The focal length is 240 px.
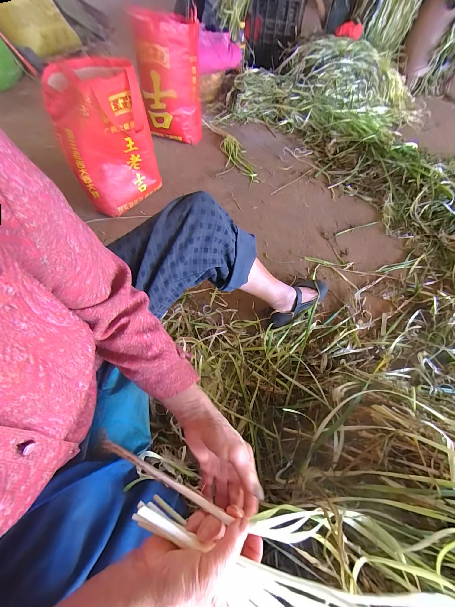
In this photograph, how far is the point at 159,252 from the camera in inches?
15.84

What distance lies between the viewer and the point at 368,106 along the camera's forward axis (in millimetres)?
1335

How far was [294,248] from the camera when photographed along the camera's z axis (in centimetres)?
86.3

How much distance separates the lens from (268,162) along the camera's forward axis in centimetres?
111.9

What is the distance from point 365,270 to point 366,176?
0.484 m

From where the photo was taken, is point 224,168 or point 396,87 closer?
point 224,168

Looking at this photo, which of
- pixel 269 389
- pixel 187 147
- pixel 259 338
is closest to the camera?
pixel 269 389

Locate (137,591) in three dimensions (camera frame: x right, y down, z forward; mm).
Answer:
(-69, 221, 184)

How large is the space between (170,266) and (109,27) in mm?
2287

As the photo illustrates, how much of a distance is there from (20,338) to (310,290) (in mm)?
655

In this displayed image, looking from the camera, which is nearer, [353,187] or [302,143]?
[353,187]

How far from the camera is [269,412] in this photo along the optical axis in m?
0.564

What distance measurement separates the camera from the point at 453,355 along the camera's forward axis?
643 millimetres

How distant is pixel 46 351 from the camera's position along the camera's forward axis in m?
0.215

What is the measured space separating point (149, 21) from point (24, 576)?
1.492 m

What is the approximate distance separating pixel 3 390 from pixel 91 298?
0.104m

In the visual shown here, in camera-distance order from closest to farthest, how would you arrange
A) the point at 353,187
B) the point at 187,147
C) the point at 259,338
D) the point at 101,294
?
the point at 101,294 < the point at 259,338 < the point at 353,187 < the point at 187,147

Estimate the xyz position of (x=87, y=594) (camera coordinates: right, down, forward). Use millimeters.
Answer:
(-109, 225, 186)

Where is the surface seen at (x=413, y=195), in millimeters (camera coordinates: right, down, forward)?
(727, -424, 940)

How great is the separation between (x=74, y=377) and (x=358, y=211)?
1.087 metres

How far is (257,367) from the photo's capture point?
0.614 m

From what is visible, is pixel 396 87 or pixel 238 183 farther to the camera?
pixel 396 87

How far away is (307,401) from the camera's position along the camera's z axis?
23.32 inches
